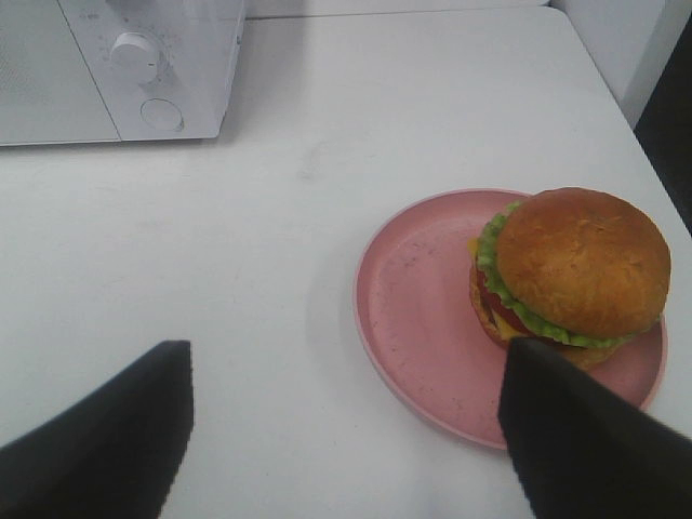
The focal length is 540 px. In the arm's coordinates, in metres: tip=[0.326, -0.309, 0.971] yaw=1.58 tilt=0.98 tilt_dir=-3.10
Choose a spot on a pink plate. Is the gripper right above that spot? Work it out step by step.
Pink plate: at (416, 313)
Spot straight below the gripper: below the image
Gap right in the image ≈ 0.048 m
Gap up in the image ≈ 0.139 m
Image right, in the arm's axes = (cos(yaw), sin(yaw)) = (cos(1.58), sin(1.58)) = (-0.009, 1.000)
Image up, in the arm's axes = (-sin(yaw), cos(yaw)) = (-1.000, -0.009)
Move = gap right × image right + gap up × image up = 0.048 × (-0.009, 1.000) + 0.139 × (-1.000, -0.009) = (-0.139, 0.047) m
Goal = tip + move = (0.326, -0.309) + (-0.139, 0.047) = (0.187, -0.262) m
Distance to move = √((-0.139)² + 0.047²) = 0.147 m
Lined up (within 0.02 m)? 0.147 ≥ 0.02, so no
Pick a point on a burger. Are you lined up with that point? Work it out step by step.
Burger: at (572, 274)
Spot straight below the gripper: below the image
Gap right in the image ≈ 0.118 m
Gap up in the image ≈ 0.105 m
Image right, in the arm's axes = (cos(yaw), sin(yaw)) = (cos(1.58), sin(1.58)) = (-0.009, 1.000)
Image up, in the arm's axes = (-sin(yaw), cos(yaw)) = (-1.000, -0.009)
Move = gap right × image right + gap up × image up = 0.118 × (-0.009, 1.000) + 0.105 × (-1.000, -0.009) = (-0.106, 0.117) m
Goal = tip + move = (0.326, -0.309) + (-0.106, 0.117) = (0.220, -0.192) m
Distance to move = √((-0.106)² + 0.117²) = 0.158 m
Lined up (within 0.02 m)? 0.158 ≥ 0.02, so no
